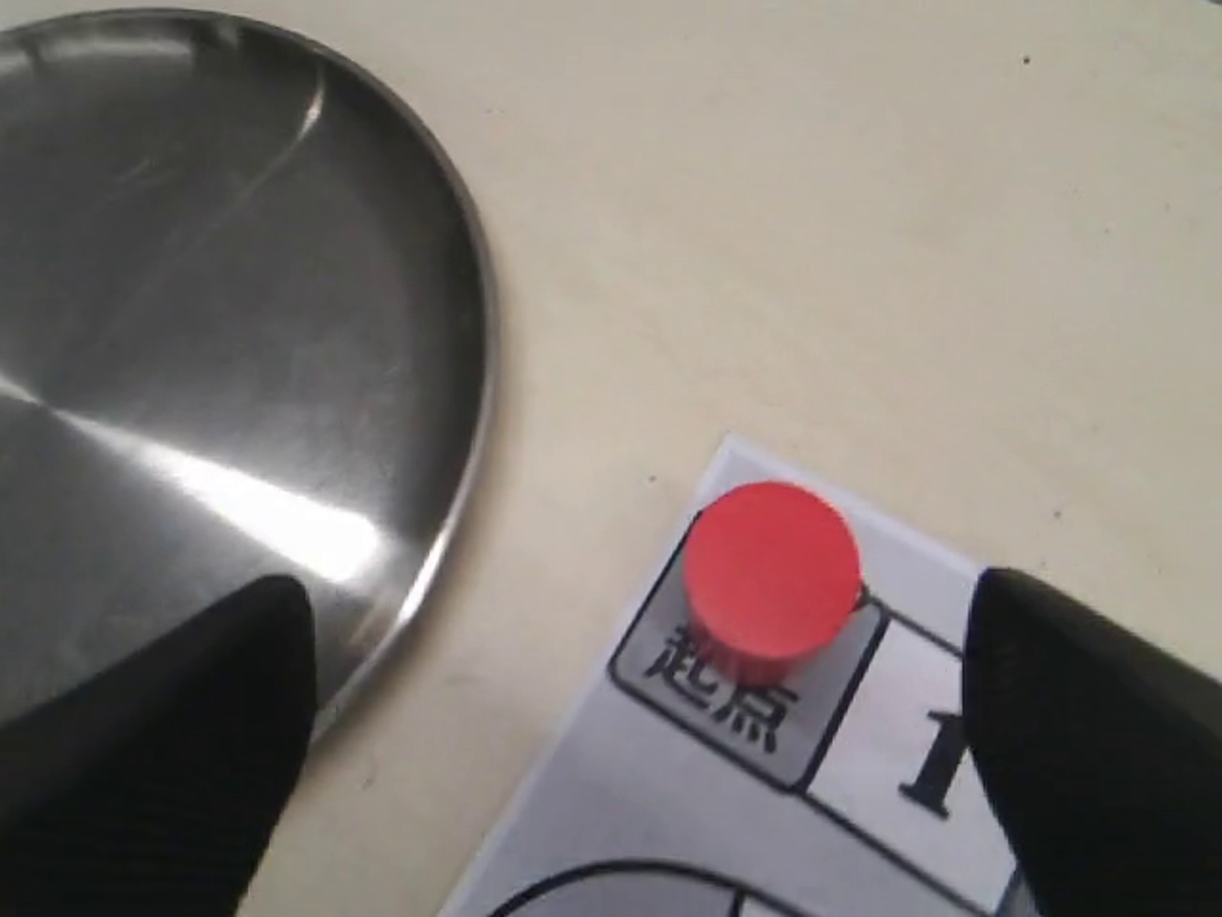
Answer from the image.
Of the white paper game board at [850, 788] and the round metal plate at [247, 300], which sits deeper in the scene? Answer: round metal plate
